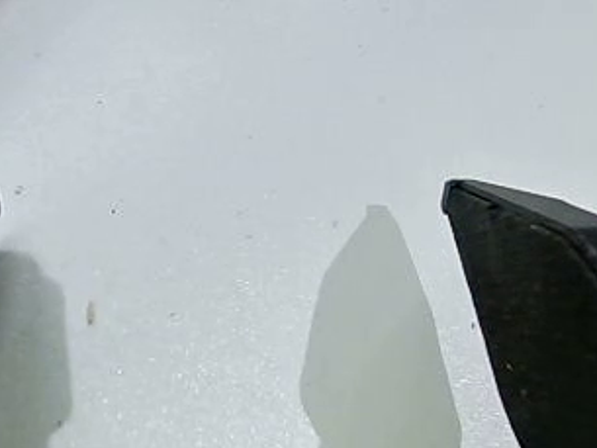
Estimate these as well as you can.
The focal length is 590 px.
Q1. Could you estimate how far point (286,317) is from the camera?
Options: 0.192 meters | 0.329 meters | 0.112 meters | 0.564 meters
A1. 0.112 meters

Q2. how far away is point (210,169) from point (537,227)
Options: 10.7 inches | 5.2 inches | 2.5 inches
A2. 2.5 inches

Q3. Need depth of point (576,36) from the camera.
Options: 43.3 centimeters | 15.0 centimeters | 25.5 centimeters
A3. 15.0 centimeters

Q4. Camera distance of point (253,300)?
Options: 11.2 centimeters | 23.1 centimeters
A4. 11.2 centimeters

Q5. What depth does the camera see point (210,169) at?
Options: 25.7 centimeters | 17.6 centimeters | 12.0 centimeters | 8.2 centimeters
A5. 12.0 centimeters

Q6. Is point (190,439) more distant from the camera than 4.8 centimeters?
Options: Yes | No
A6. Yes

